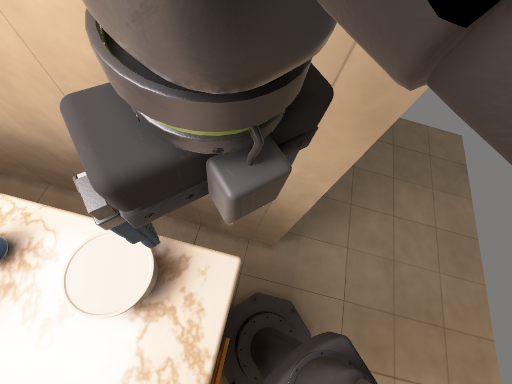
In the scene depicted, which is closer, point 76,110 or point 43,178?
point 76,110

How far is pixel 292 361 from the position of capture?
0.52m

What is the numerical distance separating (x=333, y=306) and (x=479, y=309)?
35.90 inches

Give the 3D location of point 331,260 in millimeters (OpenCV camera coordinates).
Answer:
(450, 408, 1466)

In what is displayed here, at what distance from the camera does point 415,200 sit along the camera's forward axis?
5.635 feet

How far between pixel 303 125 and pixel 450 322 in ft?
6.11

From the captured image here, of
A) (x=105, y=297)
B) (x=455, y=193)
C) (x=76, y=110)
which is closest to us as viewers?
(x=76, y=110)

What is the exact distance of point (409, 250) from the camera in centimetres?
155.9

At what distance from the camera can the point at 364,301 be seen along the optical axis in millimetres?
1396

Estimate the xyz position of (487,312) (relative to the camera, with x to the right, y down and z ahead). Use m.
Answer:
(1.380, 0.718, 1.466)

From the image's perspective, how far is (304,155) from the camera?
0.60 meters

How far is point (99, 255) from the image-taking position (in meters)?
0.41

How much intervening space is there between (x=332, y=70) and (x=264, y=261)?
1183mm

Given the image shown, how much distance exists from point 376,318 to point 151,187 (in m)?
1.62

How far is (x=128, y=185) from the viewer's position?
87 millimetres

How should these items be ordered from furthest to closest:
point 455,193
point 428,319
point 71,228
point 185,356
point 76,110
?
1. point 455,193
2. point 428,319
3. point 71,228
4. point 185,356
5. point 76,110

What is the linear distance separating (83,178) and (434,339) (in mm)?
1840

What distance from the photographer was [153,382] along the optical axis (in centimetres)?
41.1

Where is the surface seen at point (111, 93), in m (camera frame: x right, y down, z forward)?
(-0.056, -0.038, 0.096)

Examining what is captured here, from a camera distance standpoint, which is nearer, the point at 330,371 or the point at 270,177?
the point at 270,177

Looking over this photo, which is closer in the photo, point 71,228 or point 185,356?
point 185,356

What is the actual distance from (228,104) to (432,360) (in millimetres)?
1830

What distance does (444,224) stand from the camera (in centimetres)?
167.1
